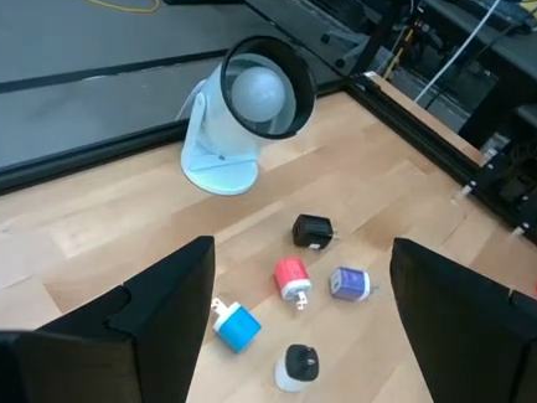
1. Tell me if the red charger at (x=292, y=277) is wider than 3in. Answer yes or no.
No.
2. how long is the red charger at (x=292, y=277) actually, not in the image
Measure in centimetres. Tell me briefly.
The real-world length of the red charger at (x=292, y=277) comes to approximately 5.8cm.
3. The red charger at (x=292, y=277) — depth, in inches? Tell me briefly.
The camera sees the red charger at (x=292, y=277) at a depth of 16.8in.
